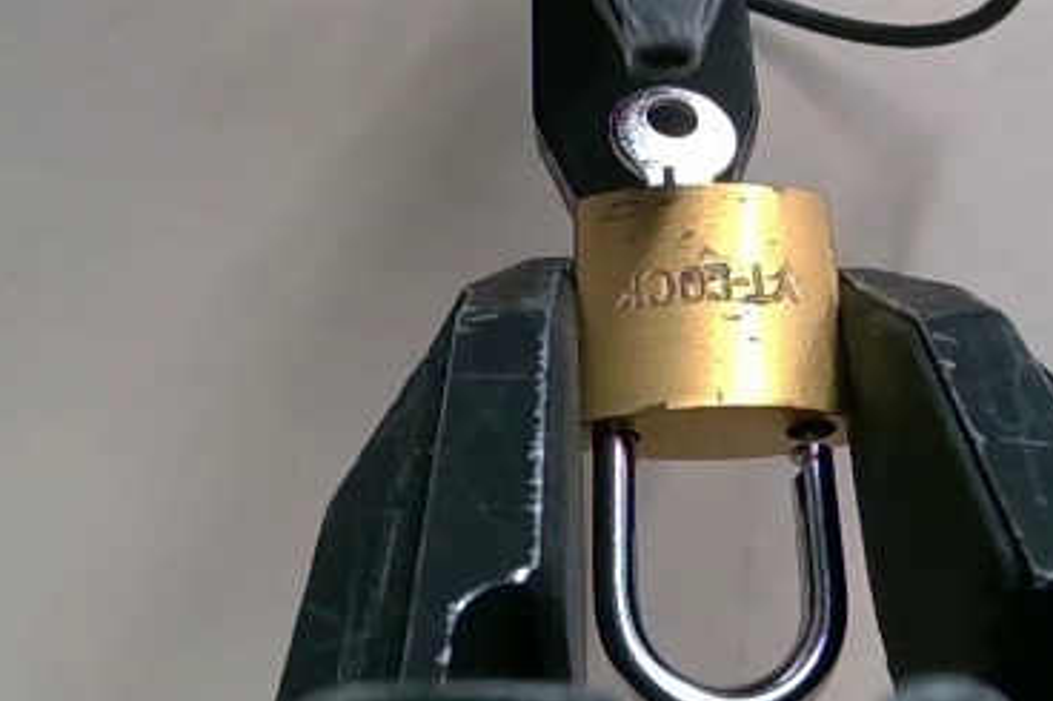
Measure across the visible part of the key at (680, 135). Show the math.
Actual span ≈ 1.3 cm
Edges: (610, 135), (736, 135)
Span in pixels = 736 - 610 = 126 px
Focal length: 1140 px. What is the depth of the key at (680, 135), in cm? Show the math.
Depth = focal length × actual span / span in pixels = 1140 × 1.3 / 126 = 11.8 cm
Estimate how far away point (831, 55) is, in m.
0.291
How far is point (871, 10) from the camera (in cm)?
30.5
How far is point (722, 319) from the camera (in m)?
0.097
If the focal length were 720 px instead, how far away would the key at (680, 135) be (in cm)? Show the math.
Depth = focal length × actual span / span in pixels = 720 × 1.3 / 126 = 7.4 cm
